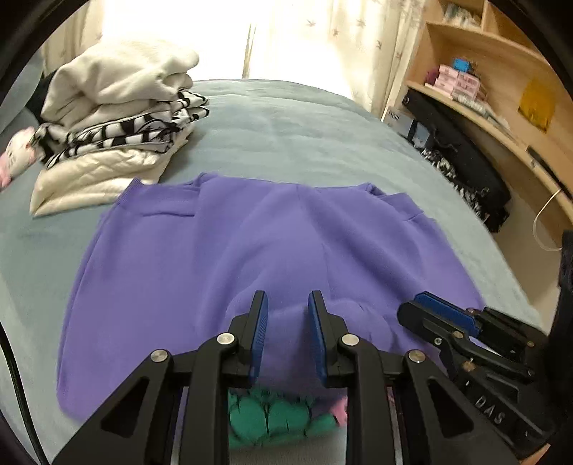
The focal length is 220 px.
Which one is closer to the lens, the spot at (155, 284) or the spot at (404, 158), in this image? the spot at (155, 284)
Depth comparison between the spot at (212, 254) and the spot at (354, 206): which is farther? the spot at (354, 206)
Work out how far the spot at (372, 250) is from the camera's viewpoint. 0.200 meters
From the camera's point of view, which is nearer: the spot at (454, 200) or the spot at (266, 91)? the spot at (454, 200)
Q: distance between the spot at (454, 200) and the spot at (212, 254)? 0.594 meters
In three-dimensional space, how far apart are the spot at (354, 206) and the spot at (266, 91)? 0.799 meters
